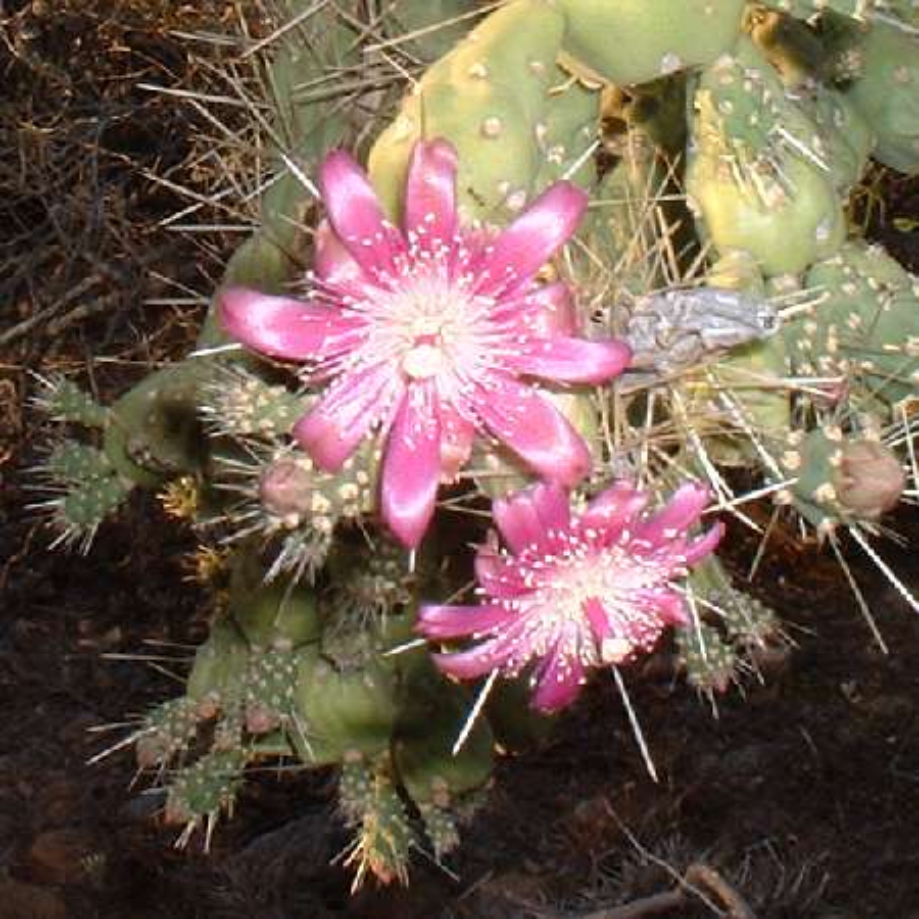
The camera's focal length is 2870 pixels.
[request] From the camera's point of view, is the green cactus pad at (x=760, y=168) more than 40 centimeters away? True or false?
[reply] True.
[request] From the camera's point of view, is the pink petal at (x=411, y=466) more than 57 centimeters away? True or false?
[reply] False.
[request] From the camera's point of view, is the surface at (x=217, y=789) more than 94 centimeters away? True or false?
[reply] False.
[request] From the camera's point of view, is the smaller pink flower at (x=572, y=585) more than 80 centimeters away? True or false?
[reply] False.
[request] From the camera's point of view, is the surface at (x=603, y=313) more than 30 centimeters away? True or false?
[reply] True.
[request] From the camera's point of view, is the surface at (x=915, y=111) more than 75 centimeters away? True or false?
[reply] False.
